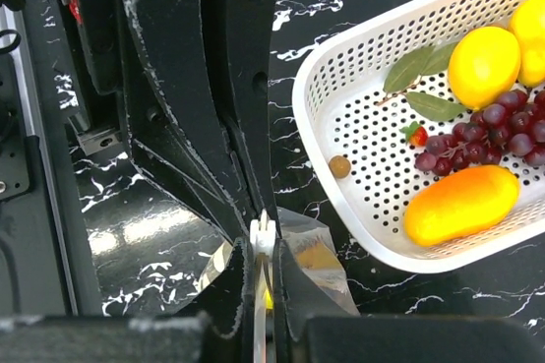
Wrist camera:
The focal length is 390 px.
Operator: Whats the length of the orange-yellow fruit at pixel (469, 201)
Measure in cm. No need to be exact. Reply in plain English.
Robot: My estimate is 11 cm.
Operator: Ignore everything else; how wide is the orange-yellow fruit at pixel (469, 201) in cm? No need to be exact. Reply in plain English.
Robot: Best guess: 6 cm.
